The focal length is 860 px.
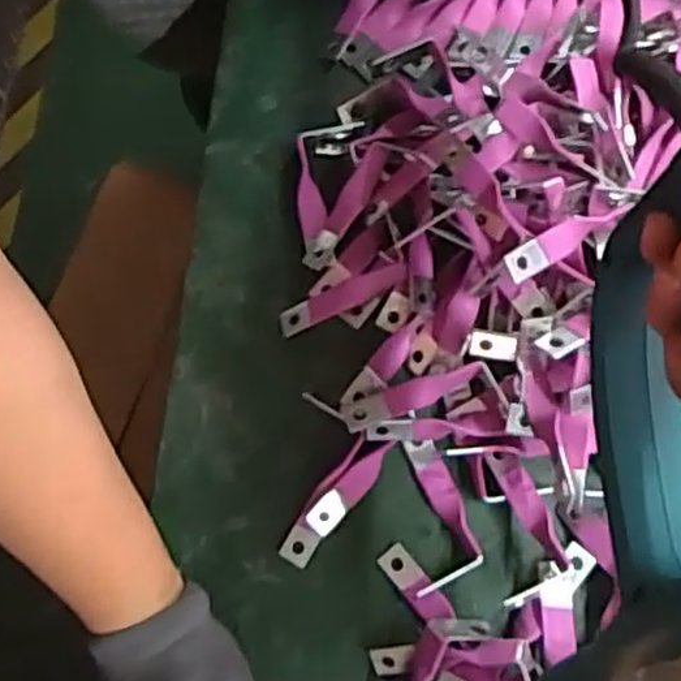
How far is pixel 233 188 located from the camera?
50.2cm

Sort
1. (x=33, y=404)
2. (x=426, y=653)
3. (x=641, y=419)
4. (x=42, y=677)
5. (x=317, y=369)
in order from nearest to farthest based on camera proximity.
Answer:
(x=641, y=419)
(x=33, y=404)
(x=426, y=653)
(x=317, y=369)
(x=42, y=677)

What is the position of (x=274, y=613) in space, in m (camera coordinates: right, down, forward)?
(-0.035, 0.142, 0.457)

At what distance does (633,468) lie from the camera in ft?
0.989

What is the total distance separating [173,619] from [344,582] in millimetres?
97

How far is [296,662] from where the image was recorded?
0.451 meters

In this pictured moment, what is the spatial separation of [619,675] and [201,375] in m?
0.280

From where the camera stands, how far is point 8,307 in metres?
0.354

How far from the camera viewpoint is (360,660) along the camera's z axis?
45.4 cm

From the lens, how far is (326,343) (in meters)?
0.482

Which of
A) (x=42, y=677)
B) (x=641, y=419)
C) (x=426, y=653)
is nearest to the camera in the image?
(x=641, y=419)

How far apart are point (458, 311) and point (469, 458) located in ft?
0.263

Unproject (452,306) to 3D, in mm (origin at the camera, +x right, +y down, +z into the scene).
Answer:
(59, -18, 458)

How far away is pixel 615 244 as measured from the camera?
296 mm

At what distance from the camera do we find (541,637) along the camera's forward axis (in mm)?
440

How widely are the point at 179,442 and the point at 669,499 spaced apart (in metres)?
0.266

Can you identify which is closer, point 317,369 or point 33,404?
point 33,404

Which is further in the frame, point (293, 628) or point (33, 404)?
point (293, 628)

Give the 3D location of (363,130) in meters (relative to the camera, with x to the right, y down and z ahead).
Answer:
(0.014, -0.126, 0.510)

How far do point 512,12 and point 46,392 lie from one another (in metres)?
0.355

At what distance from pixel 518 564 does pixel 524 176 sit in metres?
0.207

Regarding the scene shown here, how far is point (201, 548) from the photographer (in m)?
0.461
